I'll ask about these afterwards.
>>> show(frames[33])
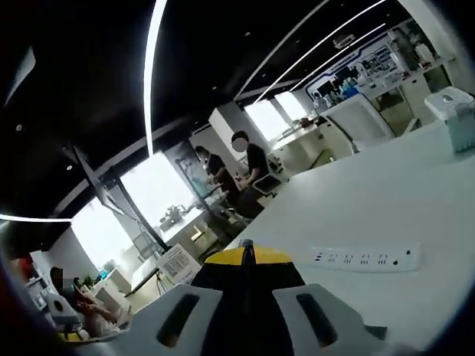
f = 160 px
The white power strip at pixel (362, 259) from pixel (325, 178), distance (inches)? 20.4 in
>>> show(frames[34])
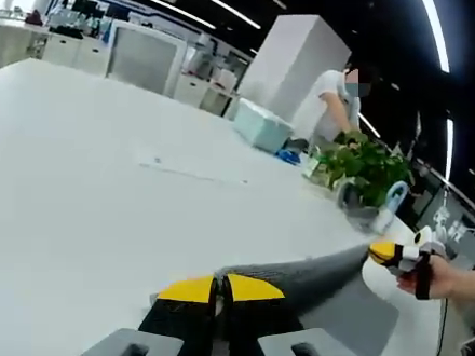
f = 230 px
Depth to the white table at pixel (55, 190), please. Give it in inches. 7.7 in
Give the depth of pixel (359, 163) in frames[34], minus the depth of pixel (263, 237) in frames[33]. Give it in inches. 4.5 in
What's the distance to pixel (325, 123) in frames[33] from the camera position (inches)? 84.5 in
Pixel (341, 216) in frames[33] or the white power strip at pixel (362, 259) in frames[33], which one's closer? the white power strip at pixel (362, 259) in frames[33]
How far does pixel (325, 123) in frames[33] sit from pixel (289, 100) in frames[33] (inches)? 152.1 in
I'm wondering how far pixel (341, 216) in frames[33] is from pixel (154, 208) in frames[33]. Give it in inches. 174.6 in
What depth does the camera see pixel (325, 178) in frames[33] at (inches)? 27.3 in
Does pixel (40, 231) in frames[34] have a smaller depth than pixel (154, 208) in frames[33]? yes
